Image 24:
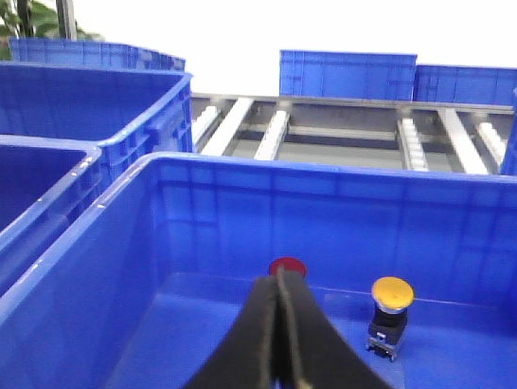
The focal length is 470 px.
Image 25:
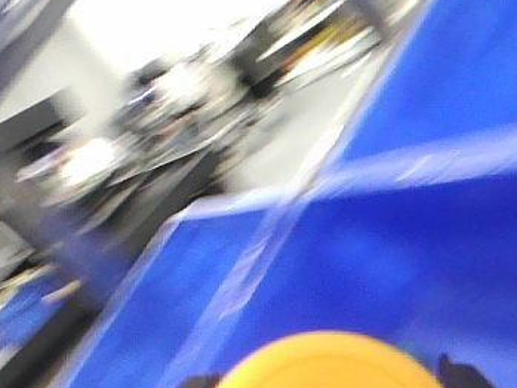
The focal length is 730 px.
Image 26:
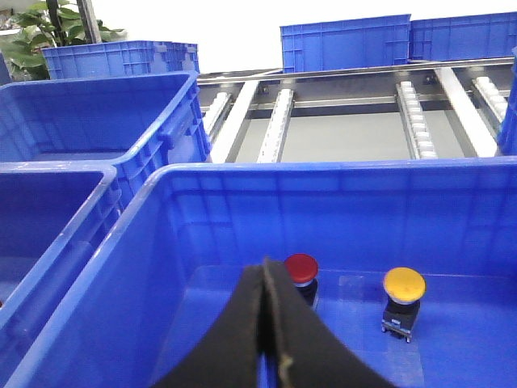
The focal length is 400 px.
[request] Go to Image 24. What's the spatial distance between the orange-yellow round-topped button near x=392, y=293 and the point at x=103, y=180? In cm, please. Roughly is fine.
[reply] 34
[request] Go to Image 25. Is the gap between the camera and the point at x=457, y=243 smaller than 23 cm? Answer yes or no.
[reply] No.
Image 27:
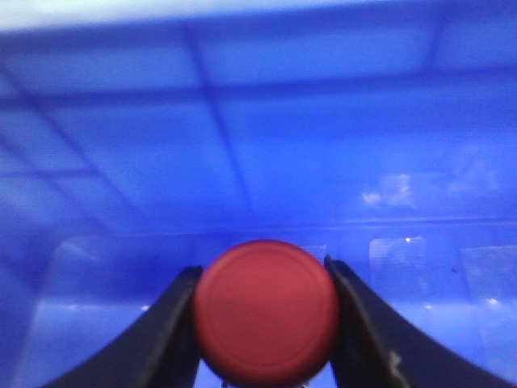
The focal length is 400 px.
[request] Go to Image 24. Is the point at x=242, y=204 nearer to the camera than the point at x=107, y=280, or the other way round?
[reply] point at x=107, y=280
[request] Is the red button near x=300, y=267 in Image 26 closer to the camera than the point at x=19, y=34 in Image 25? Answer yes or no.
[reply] Yes.
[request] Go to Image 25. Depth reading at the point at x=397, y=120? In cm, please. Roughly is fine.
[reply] 71
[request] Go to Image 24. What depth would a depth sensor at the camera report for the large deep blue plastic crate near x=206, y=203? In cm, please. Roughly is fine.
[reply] 53
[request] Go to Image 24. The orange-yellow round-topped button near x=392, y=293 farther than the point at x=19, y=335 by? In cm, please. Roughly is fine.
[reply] 13
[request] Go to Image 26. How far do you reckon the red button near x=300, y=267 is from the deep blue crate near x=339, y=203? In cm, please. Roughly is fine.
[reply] 8
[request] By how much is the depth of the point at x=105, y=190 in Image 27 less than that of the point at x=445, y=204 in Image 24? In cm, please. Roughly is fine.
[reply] 27
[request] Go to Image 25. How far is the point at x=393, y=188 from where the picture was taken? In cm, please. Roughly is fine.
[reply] 55
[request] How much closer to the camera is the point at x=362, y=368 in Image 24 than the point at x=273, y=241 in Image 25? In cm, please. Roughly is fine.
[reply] 64
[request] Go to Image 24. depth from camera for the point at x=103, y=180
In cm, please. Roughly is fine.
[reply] 55
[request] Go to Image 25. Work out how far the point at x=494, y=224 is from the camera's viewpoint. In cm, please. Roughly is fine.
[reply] 50
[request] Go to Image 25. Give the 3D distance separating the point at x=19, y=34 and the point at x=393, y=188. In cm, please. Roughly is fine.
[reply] 63
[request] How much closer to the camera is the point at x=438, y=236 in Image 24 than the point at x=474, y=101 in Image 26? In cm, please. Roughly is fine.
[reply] 46
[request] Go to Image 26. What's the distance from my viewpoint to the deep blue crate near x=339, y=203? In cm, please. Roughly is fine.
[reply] 45
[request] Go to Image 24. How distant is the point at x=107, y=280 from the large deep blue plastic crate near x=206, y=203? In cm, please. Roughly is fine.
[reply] 14
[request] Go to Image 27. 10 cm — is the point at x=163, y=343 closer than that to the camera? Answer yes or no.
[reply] Yes.
